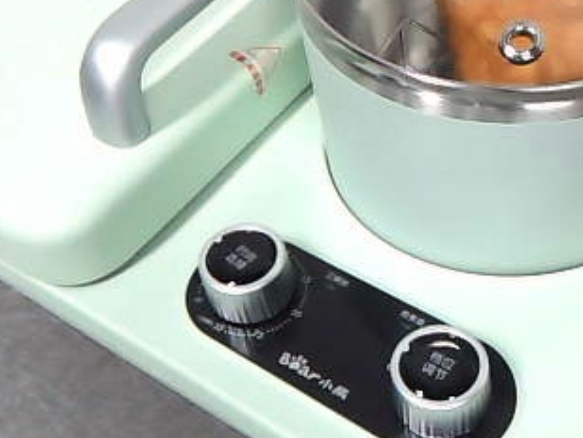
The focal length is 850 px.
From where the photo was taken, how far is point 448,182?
0.285 meters

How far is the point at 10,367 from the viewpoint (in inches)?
15.47

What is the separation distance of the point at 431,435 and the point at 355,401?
1.18 inches

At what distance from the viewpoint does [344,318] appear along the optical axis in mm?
313

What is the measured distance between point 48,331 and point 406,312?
0.594 feet

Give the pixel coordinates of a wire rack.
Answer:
[406, 46]

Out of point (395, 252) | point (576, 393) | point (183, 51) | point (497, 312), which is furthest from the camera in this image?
point (183, 51)

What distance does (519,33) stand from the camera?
260 millimetres

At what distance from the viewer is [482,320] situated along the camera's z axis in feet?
1.000

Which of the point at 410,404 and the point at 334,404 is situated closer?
the point at 410,404

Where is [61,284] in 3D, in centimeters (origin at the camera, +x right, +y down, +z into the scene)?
(-9.0, 2.6, 34.4)

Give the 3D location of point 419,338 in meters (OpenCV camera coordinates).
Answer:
(0.043, 0.040, 0.281)

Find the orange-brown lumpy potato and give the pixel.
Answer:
(519, 12)

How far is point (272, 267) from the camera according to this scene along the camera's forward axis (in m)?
0.311

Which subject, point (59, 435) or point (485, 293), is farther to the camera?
point (59, 435)

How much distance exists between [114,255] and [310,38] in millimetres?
115

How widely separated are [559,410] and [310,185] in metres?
0.141

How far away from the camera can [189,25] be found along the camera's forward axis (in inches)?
14.69

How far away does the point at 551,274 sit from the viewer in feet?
1.027
